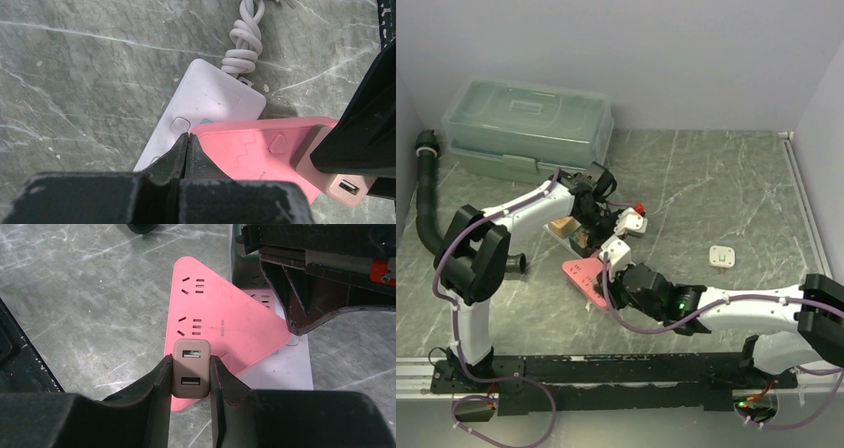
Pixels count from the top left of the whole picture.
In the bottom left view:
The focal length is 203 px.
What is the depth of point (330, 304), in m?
0.121
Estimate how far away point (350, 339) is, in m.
0.239
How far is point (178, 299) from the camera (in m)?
0.196
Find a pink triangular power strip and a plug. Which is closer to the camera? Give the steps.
Pink triangular power strip: at (212, 311), depth ≈ 19.1 cm
Plug: at (191, 369), depth ≈ 13.5 cm
Comparison: 13.5 < 19.1
Closer to the camera: plug
